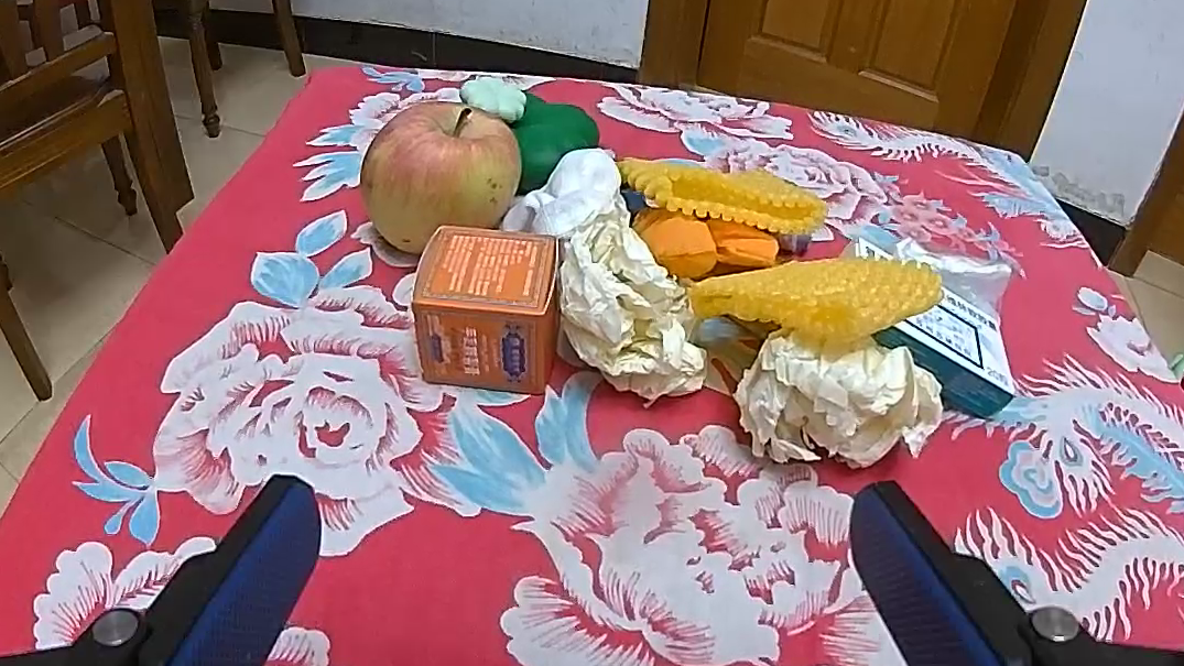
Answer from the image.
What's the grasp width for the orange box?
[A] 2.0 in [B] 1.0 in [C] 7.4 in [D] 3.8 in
A
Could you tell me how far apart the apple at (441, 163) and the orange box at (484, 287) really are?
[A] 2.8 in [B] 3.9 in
A
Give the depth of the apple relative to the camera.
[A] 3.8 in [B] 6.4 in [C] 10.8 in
C
